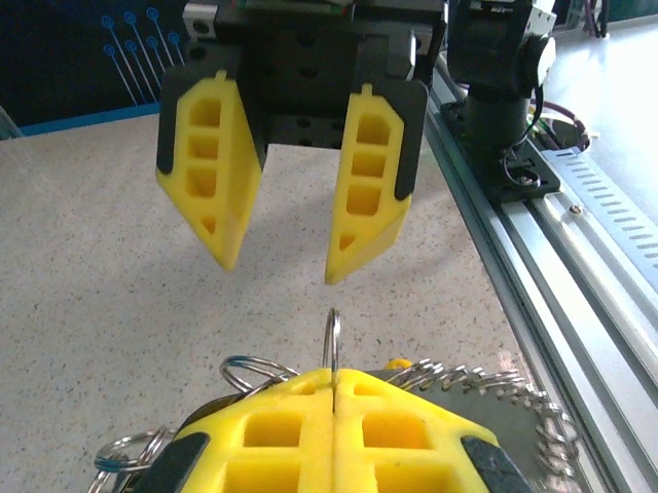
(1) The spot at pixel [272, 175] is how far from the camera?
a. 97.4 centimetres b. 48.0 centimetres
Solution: b.
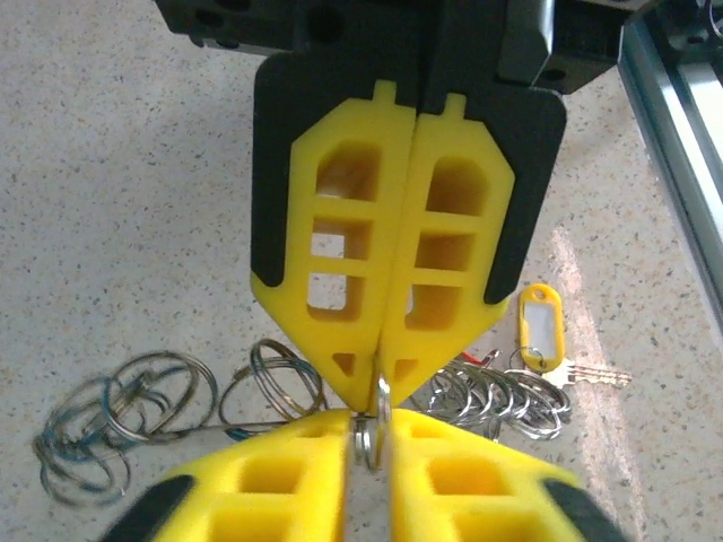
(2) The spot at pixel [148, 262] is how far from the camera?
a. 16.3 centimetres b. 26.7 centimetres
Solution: b.
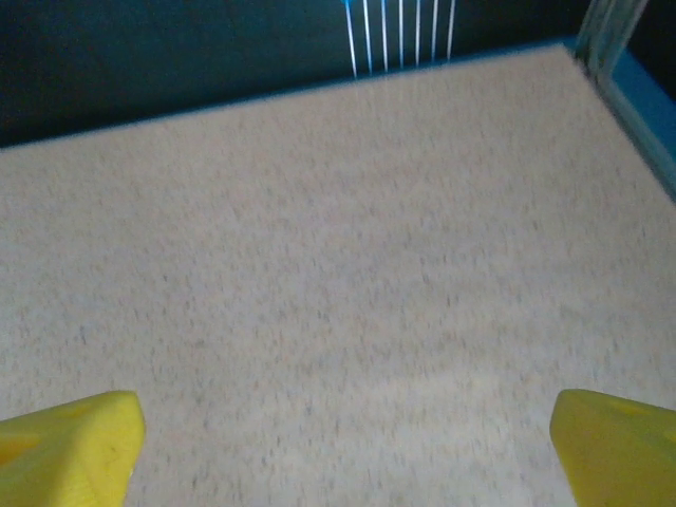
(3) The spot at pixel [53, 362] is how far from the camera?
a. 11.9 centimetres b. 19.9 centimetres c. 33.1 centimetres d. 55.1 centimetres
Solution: c.
